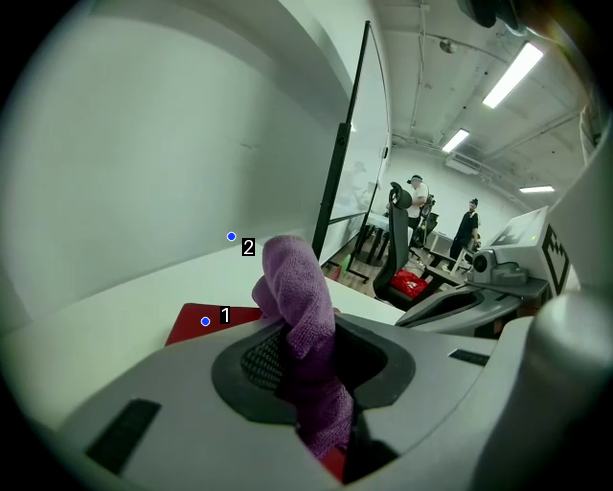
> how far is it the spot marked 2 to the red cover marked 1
approximately 18.5 inches
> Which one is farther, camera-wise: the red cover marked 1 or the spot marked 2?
the spot marked 2
